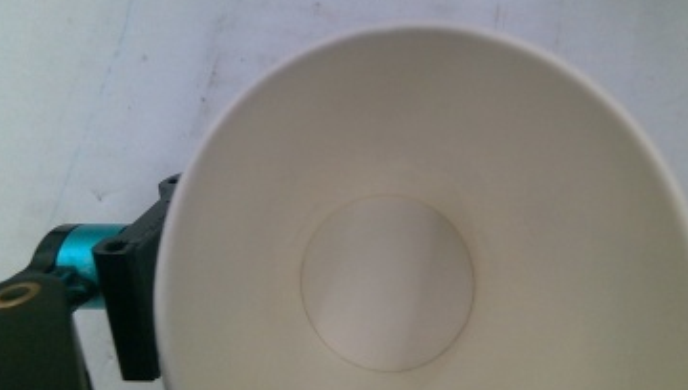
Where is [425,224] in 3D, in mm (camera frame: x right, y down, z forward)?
(22, 8, 111)

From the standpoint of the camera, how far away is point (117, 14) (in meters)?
0.16

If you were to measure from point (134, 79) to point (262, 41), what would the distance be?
0.05 metres

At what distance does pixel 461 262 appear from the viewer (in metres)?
0.11

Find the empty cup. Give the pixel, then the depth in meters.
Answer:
(411, 272), 0.110 meters

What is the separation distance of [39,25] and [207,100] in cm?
7.5

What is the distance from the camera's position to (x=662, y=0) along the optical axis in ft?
0.50

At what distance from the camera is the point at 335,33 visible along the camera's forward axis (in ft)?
0.50

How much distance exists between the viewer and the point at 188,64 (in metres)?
0.15

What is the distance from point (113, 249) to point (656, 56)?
0.594ft

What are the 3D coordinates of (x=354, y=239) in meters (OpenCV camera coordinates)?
(0.003, 0.012, 0.112)

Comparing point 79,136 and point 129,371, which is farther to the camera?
point 79,136

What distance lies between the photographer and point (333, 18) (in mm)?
154

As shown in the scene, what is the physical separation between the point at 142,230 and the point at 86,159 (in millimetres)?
95

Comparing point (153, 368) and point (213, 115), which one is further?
point (213, 115)

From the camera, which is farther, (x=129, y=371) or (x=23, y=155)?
(x=23, y=155)

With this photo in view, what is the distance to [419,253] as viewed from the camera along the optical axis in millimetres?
111

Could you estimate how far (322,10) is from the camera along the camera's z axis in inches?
6.10
